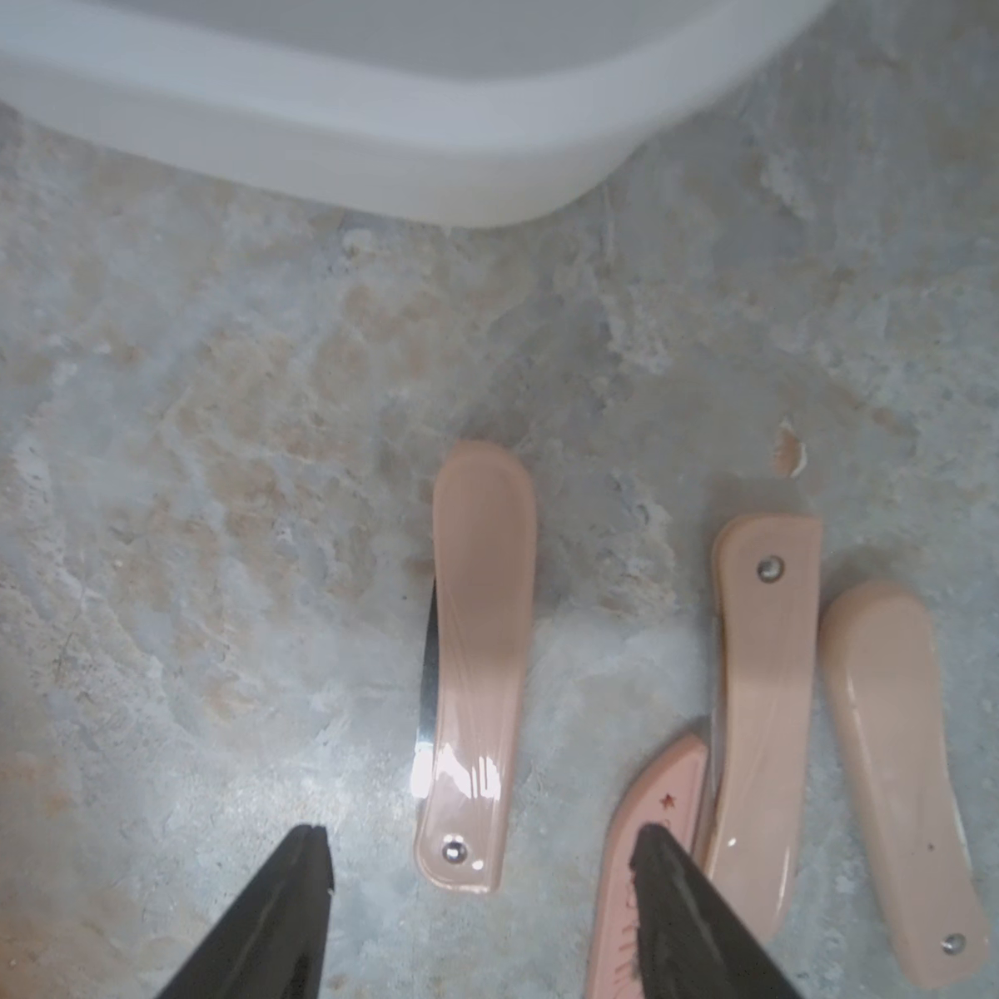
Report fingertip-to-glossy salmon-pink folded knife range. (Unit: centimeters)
roughly 3.9 cm
